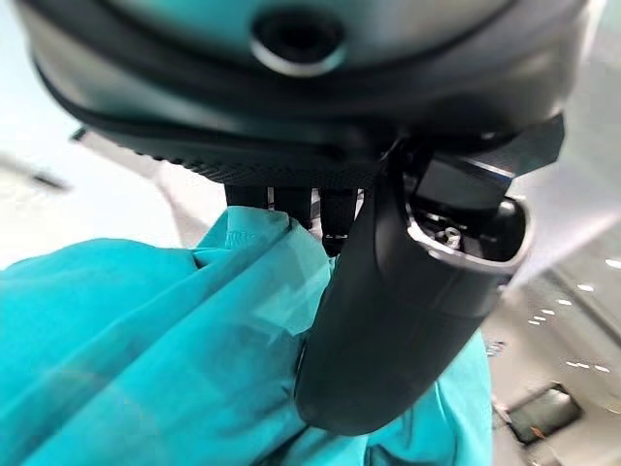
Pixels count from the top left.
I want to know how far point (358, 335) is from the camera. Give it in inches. Roughly 2.7 in
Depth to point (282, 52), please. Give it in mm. Roughly 43 mm
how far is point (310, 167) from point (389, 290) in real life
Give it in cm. Roughly 3.3 cm
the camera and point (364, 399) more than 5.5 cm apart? Yes
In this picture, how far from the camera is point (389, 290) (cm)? Roughly 6.0 cm
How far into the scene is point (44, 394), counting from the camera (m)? Roughly 0.071 m
